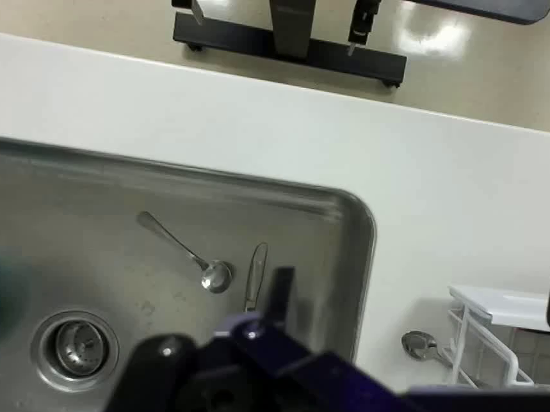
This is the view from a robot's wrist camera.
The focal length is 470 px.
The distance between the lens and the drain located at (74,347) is 68cm.
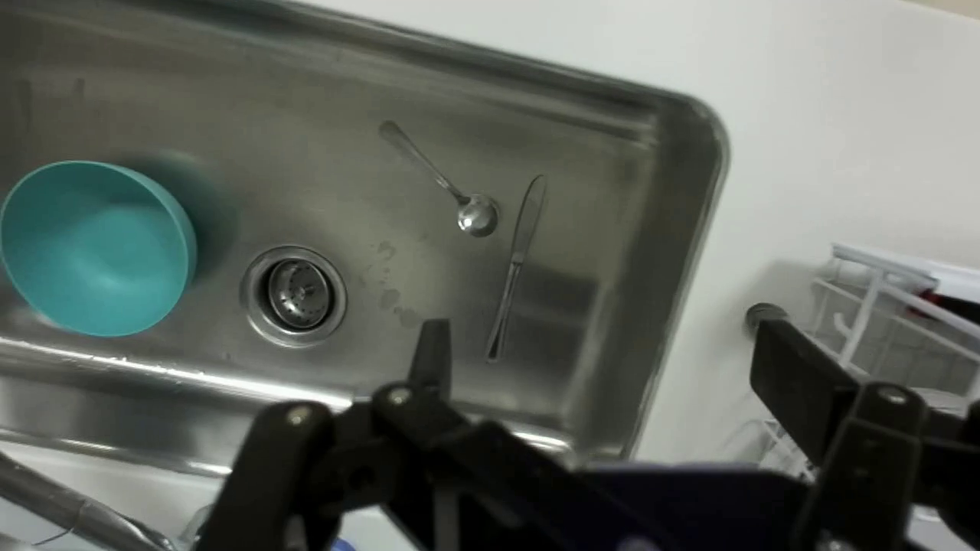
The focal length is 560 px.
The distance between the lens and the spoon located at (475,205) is 60cm.
